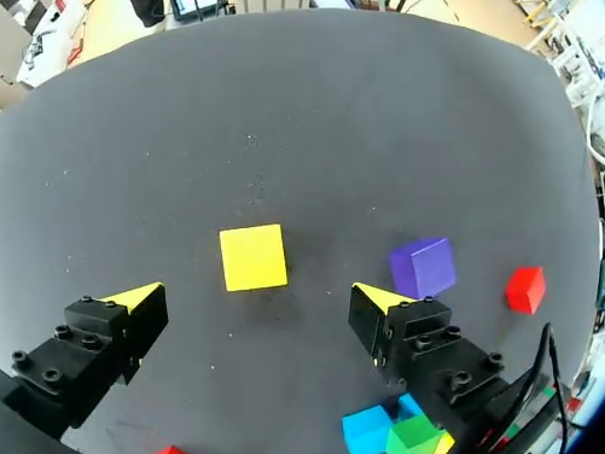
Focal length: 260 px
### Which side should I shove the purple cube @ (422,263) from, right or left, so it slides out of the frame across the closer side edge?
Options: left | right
left

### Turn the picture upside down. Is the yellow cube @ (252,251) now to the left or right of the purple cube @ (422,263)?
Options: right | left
right

